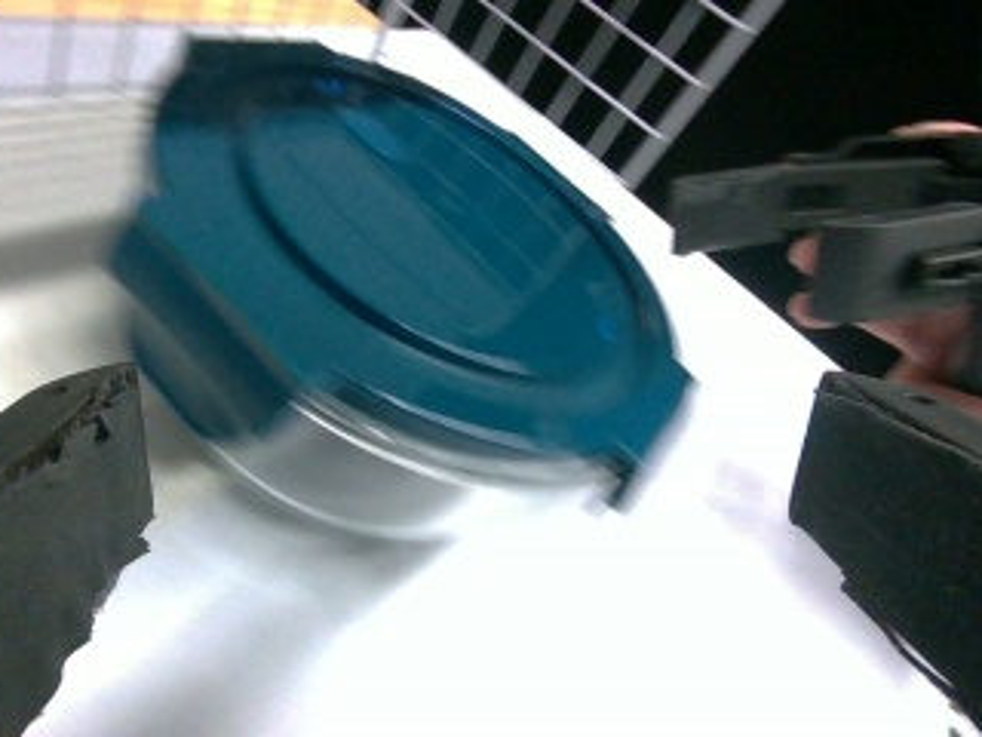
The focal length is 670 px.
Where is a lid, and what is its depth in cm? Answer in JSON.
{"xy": [409, 265], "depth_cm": 16.3}
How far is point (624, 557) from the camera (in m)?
0.24
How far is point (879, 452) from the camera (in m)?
0.07
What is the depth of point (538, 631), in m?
0.20
